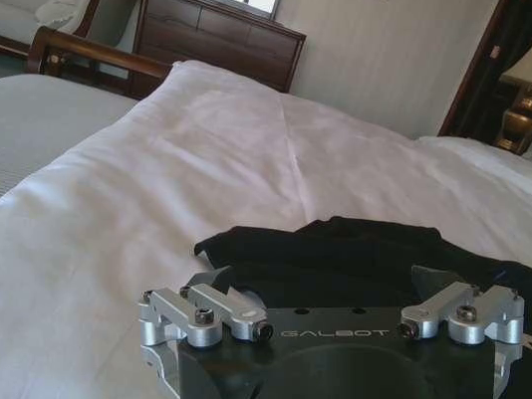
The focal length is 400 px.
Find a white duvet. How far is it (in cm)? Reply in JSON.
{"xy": [218, 151], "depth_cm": 59.6}
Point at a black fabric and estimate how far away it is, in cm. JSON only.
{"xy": [338, 263], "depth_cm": 35.9}
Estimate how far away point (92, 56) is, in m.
1.37
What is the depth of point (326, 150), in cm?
81.5
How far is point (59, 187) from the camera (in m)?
0.36
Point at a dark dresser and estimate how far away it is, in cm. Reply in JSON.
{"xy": [183, 25], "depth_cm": 270.4}
